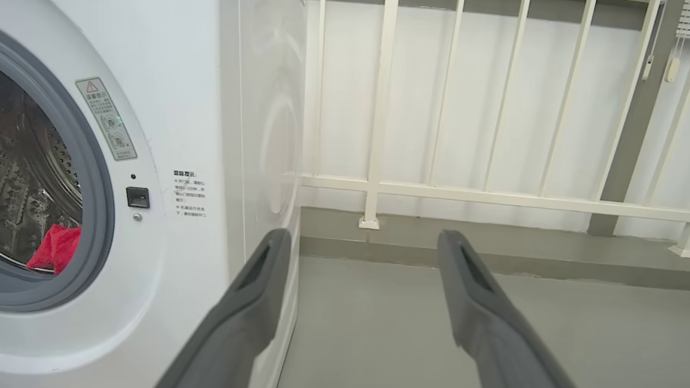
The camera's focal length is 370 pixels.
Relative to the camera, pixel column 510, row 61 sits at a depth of 1105 mm.
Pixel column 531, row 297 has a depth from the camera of 1055 mm.
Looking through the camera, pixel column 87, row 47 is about 335 mm away.
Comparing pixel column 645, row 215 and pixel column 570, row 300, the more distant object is pixel column 645, row 215.
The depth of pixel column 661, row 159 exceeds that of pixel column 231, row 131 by 791 mm.
